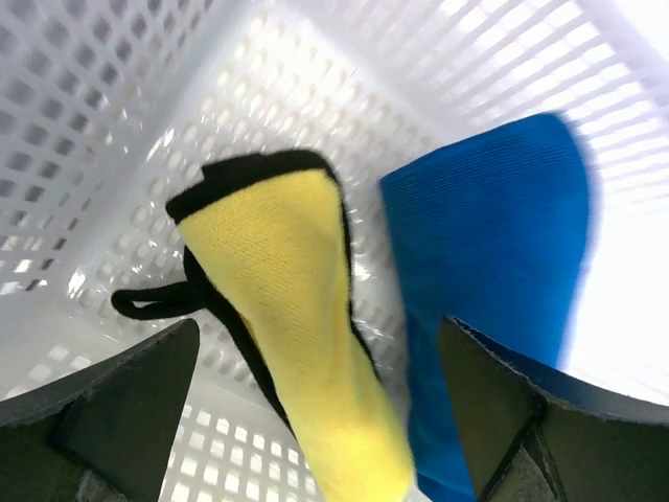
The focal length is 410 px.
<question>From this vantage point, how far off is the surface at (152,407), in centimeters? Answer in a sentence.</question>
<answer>The camera sees the surface at (152,407) at a depth of 10.7 centimeters.</answer>
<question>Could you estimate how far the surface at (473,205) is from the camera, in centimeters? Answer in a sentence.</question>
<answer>Looking through the camera, the surface at (473,205) is about 17.0 centimeters away.</answer>
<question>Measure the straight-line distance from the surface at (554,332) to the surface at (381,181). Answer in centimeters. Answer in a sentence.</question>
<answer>The 3D distance between the surface at (554,332) and the surface at (381,181) comes to 11.0 centimeters.</answer>
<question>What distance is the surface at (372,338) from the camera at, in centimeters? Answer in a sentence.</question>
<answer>Seen from the camera, the surface at (372,338) lies at a depth of 24.0 centimeters.</answer>
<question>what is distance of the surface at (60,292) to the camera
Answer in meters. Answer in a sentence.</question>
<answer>The distance from the camera to the surface at (60,292) is 0.198 meters.</answer>
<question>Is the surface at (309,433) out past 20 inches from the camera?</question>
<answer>No.</answer>
